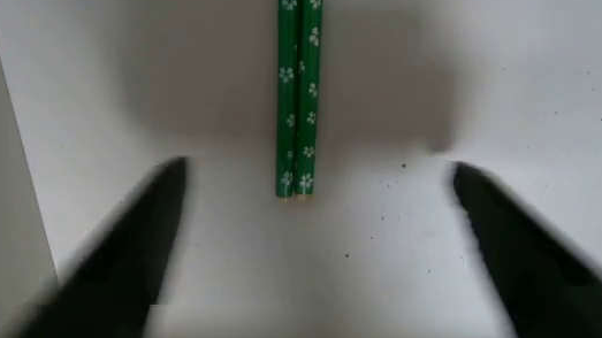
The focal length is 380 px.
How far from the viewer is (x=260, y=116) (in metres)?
0.148

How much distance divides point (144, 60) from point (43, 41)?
0.122ft

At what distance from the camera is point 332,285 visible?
0.175m

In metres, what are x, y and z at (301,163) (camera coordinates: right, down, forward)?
(0.000, -0.002, 0.148)

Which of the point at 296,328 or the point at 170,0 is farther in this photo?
the point at 296,328

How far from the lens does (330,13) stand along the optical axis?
0.445 ft

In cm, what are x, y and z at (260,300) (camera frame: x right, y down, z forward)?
(-2.0, 6.4, 17.8)

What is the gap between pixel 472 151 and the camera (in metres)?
0.152

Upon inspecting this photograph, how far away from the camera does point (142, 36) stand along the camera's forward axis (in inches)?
5.41

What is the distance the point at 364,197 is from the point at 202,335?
0.357 feet

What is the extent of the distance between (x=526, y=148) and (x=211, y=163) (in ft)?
0.421

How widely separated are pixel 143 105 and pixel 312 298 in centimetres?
11.5

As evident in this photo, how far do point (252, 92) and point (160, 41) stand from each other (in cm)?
3.8

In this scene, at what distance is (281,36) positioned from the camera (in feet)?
0.441

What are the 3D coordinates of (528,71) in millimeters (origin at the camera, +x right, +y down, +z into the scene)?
(86, -37, 141)

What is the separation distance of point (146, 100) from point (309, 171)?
0.069m

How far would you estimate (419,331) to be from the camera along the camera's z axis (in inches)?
7.24

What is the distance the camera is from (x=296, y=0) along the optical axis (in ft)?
0.432

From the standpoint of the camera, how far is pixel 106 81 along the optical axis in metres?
0.142
